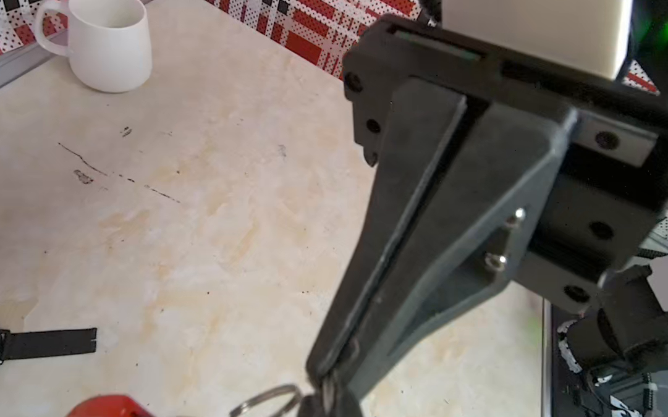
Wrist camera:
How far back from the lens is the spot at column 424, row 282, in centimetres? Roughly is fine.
About 10 centimetres
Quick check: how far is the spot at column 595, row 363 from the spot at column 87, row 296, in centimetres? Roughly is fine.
About 53 centimetres
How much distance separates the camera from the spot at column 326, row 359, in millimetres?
About 101 millimetres
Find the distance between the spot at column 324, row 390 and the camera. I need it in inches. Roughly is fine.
About 4 inches
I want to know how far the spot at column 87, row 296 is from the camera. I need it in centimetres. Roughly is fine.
About 38 centimetres
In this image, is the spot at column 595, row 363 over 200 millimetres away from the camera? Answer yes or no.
Yes
